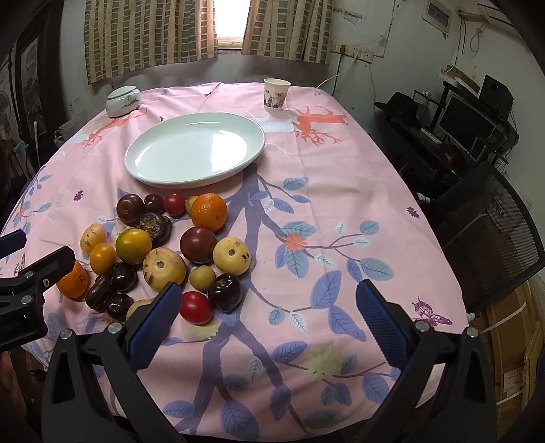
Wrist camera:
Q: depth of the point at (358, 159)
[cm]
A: 37.1
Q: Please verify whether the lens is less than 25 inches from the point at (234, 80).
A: No
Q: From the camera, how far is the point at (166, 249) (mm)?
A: 194
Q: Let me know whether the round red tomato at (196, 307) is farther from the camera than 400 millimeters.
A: No
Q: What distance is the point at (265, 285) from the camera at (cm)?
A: 21.0
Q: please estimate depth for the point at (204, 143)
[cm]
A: 37.0
